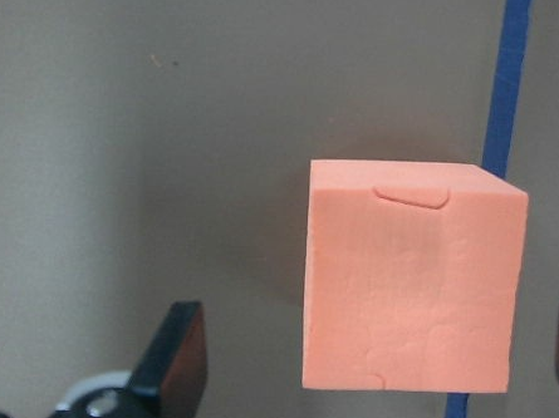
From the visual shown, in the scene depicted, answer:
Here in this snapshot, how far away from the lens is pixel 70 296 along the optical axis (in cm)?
23.8

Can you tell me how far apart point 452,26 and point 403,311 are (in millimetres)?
107

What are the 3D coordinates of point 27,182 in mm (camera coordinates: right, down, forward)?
(-94, -10, 229)

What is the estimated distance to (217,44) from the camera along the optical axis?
8.38 inches

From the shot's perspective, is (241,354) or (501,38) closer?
(501,38)

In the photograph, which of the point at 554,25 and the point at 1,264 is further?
the point at 1,264

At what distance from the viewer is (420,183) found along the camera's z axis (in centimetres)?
16.7

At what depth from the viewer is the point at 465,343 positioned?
0.168 metres

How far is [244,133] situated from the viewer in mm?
219

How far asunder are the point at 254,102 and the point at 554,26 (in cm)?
11.4

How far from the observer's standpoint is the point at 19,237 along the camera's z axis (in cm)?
23.4

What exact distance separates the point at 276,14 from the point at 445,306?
0.117m

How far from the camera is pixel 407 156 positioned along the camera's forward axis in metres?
0.217

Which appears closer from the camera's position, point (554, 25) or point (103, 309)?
point (554, 25)

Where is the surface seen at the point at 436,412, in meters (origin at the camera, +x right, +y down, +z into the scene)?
(0.064, 0.083, 0.240)

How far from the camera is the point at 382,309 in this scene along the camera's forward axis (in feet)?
0.551

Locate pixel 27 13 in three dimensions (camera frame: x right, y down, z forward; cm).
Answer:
(-9.0, -7.0, 21.5)

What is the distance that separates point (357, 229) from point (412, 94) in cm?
7.3

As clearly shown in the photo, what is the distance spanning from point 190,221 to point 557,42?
0.500 ft

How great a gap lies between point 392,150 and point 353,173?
36mm

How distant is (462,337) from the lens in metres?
0.168
